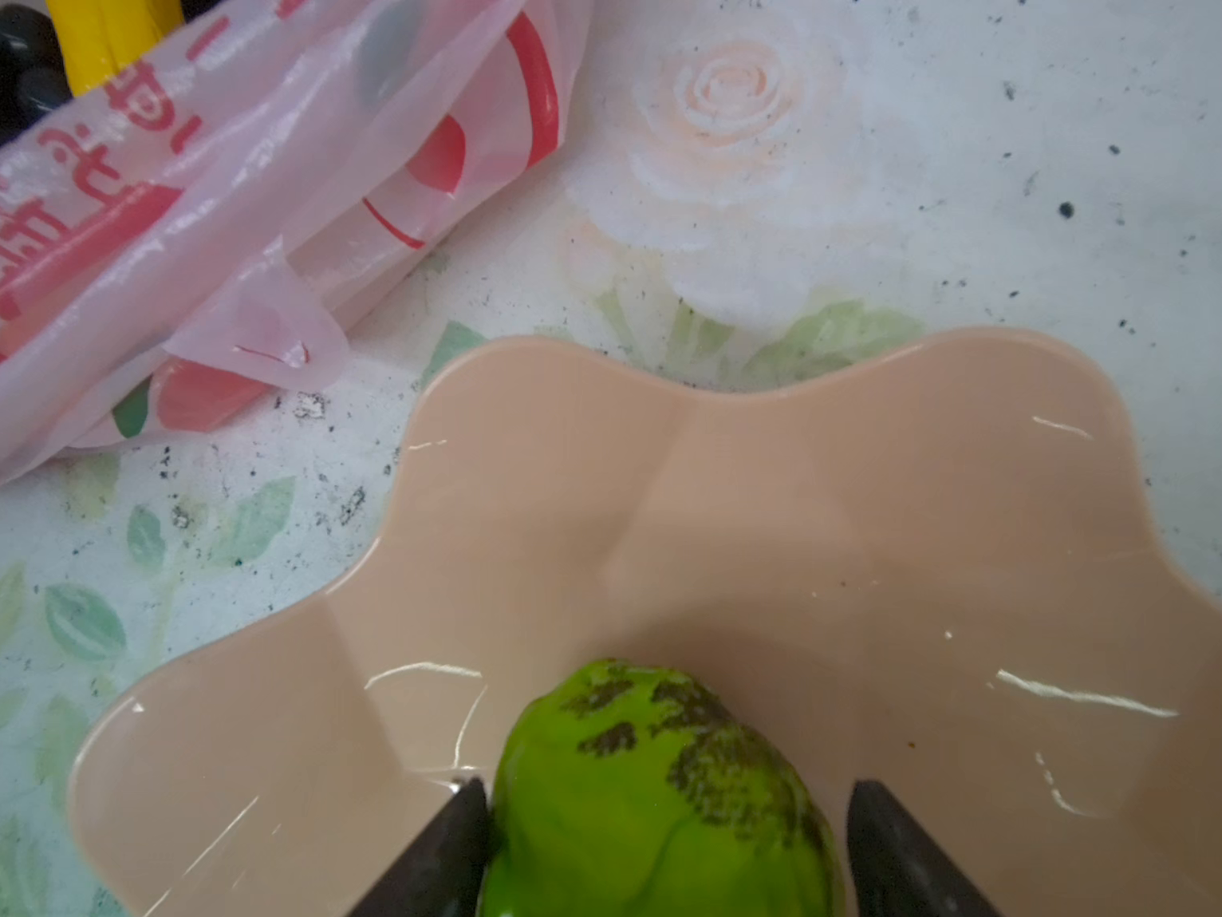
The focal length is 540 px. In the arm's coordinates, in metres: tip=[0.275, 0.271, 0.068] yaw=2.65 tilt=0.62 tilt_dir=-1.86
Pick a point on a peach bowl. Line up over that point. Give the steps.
Peach bowl: at (830, 497)
Where the gripper would land: (662, 815)
Error right in the image ≈ 0.034 m
Error up in the image ≈ 0.056 m
Image right, in the arm's axes = (cos(yaw), sin(yaw)) = (cos(2.65), sin(2.65)) = (-0.882, 0.472)
Image up, in the arm's axes = (-sin(yaw), cos(yaw)) = (-0.472, -0.882)
Move = error right × image right + error up × image up = 0.034 × (-0.882, 0.472) + 0.056 × (-0.472, -0.882) = (-0.056, -0.033) m
Goal = tip + move = (0.275, 0.271) + (-0.056, -0.033) = (0.219, 0.238) m
Distance to move = √((-0.056)² + (-0.033)²) = 0.065 m
Lined up to begin with (within 0.02 m)? 0.065 ≥ 0.02, so no
